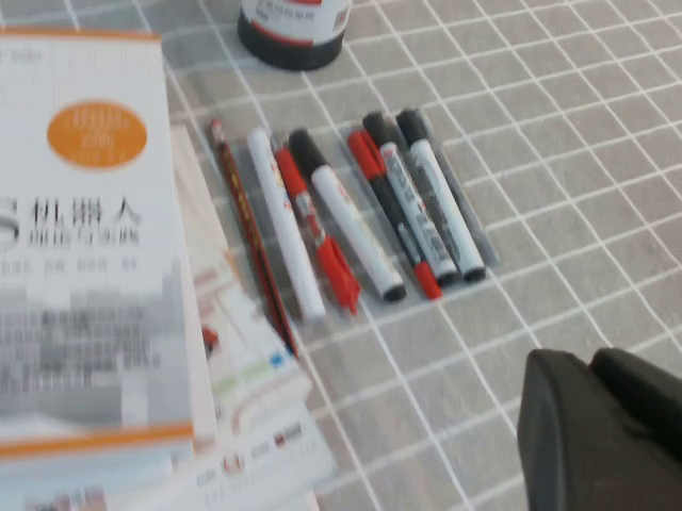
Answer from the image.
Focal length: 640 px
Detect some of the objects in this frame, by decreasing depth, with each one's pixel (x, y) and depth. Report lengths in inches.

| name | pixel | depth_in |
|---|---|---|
| black and white bottle | [298, 35] | 18.3 |
| red pen | [366, 152] | 17.7 |
| white marker | [456, 235] | 16.7 |
| white marker | [442, 266] | 16.2 |
| dark red pencil | [252, 233] | 15.9 |
| white marker | [388, 282] | 15.5 |
| white marker | [296, 259] | 15.5 |
| red pen | [346, 290] | 15.4 |
| paper booklet | [94, 352] | 11.4 |

